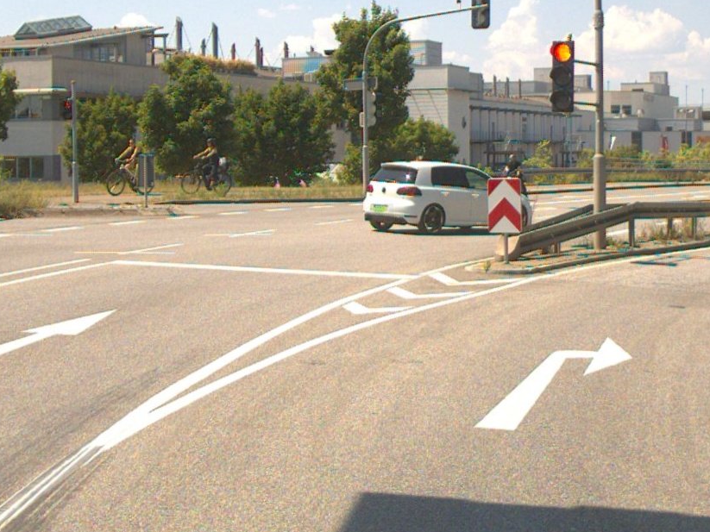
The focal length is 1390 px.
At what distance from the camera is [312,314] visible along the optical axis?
1393 cm

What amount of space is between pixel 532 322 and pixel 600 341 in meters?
1.42

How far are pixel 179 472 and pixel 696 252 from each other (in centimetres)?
1917

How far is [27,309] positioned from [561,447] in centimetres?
725

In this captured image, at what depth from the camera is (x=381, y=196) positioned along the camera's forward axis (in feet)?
94.8

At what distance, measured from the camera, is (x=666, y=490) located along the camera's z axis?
6.95 metres

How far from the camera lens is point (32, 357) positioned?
10511 mm

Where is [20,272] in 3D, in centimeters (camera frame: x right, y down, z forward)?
(-414, 6, 1746)

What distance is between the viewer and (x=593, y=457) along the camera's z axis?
7600 mm

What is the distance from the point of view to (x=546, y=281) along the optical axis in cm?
1832

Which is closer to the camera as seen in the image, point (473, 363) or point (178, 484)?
point (178, 484)

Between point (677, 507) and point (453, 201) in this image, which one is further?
point (453, 201)

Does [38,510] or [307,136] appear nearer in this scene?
[38,510]

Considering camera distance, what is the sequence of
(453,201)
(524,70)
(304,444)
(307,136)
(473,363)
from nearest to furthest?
1. (304,444)
2. (473,363)
3. (524,70)
4. (453,201)
5. (307,136)

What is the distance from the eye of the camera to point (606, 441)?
8.00m

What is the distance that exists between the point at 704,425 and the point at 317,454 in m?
2.64

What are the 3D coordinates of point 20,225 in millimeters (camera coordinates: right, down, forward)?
(-6569, -773, 27623)

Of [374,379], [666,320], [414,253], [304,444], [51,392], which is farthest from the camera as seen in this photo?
[414,253]

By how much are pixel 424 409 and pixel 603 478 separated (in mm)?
1964

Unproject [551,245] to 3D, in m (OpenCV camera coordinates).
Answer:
(3.25, -0.33, 22.89)

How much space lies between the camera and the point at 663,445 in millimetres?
8015

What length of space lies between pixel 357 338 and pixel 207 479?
550cm

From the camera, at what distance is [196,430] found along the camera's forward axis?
7885 millimetres
